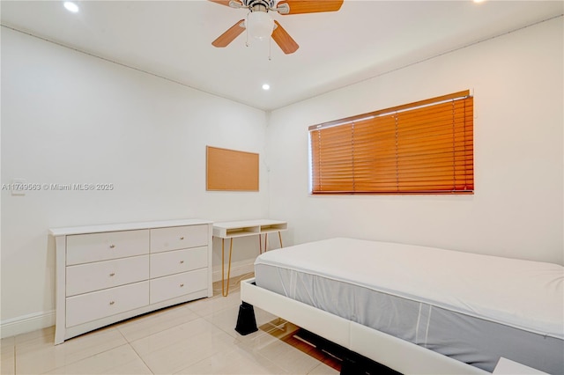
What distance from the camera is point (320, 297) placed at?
169 centimetres

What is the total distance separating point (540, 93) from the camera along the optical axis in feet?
6.60

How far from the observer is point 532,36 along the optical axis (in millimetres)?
2049

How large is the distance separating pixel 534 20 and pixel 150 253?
3.74 meters

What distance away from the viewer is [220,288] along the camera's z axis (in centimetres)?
317

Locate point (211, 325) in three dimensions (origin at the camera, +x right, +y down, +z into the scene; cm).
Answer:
(-61, 119, 225)

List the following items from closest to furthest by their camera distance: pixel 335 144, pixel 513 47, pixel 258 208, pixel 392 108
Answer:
pixel 513 47 → pixel 392 108 → pixel 335 144 → pixel 258 208

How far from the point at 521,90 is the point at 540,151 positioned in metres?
0.52

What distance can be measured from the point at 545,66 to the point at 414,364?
237 centimetres

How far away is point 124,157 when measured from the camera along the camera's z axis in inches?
106

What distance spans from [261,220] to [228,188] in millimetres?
652

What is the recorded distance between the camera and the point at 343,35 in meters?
2.20

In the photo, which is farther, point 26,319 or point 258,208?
point 258,208

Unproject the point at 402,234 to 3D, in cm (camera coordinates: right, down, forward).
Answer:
(124, 49, 268)

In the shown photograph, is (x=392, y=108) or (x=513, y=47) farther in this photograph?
(x=392, y=108)

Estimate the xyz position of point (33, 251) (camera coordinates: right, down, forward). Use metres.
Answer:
(-2.09, 0.54, 2.19)

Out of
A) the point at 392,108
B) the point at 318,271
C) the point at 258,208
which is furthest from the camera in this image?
the point at 258,208

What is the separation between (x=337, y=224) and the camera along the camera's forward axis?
3.24 m

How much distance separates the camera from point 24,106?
2.17 m

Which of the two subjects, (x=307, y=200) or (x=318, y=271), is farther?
(x=307, y=200)

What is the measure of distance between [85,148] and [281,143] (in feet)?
7.76

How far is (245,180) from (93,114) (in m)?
1.91

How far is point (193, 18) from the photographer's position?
6.51ft
